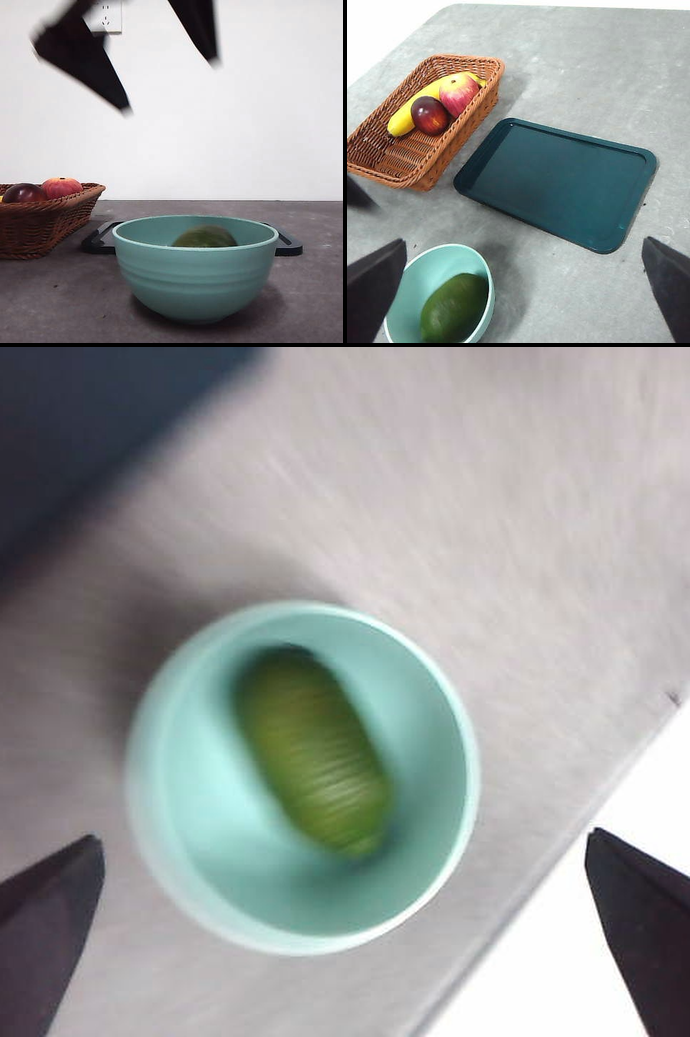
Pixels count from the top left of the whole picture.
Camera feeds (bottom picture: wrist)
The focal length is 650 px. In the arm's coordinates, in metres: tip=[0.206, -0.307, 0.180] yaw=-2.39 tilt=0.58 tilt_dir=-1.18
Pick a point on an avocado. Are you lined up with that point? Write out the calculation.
Avocado: at (312, 753)
Spot straight below the gripper: (268, 830)
Offset right in the image ≈ 0.011 m
Offset up in the image ≈ 0.028 m
Image right, in the arm's axes = (cos(yaw), sin(yaw)) = (cos(-2.39), sin(-2.39)) = (-0.731, -0.683)
Image up, in the arm's axes = (-sin(yaw), cos(yaw)) = (0.683, -0.731)
Move = offset right · image right + offset up · image up = 0.011 · (-0.731, -0.683) + 0.028 · (0.683, -0.731) = (0.011, -0.028) m
Target = tip + move = (0.206, -0.307) + (0.011, -0.028) = (0.217, -0.335) m
Length of the move = √(0.011² + (-0.028)²) = 0.030 m
Lined up (within 0.02 m)? 0.030 ≥ 0.02, so no
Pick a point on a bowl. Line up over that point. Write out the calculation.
Bowl: at (445, 764)
Spot straight below the gripper: (268, 830)
Offset right in the image ≈ 0.065 m
Offset up in the image ≈ 0.026 m
Image right, in the arm's axes = (cos(yaw), sin(yaw)) = (cos(-2.39), sin(-2.39)) = (-0.731, -0.683)
Image up, in the arm's axes = (-sin(yaw), cos(yaw)) = (0.683, -0.731)
Move = offset right · image right + offset up · image up = 0.065 · (-0.731, -0.683) + 0.026 · (0.683, -0.731) = (-0.030, -0.063) m
Target = tip + move = (0.206, -0.307) + (-0.030, -0.063) = (0.176, -0.370) m
Length of the move = √((-0.030)² + (-0.063)²) = 0.070 m
Lined up already (within 0.02 m)? 0.070 ≥ 0.02, so no
